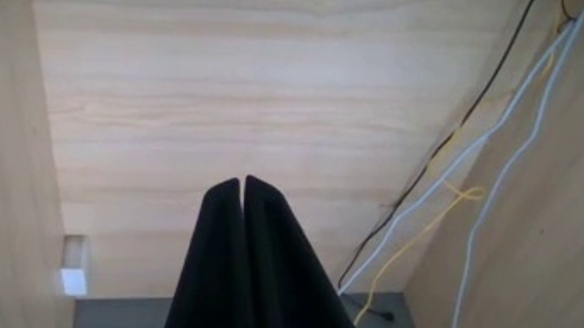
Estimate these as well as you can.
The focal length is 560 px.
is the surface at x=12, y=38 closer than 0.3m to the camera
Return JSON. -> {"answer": false}
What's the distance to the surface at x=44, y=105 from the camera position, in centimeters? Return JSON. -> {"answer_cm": 76.7}
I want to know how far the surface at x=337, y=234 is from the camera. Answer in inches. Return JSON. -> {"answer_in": 44.3}
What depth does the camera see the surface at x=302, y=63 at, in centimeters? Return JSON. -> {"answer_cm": 85.5}
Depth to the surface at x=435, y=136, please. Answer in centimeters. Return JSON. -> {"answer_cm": 100.8}
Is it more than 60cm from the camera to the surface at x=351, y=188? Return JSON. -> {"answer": true}
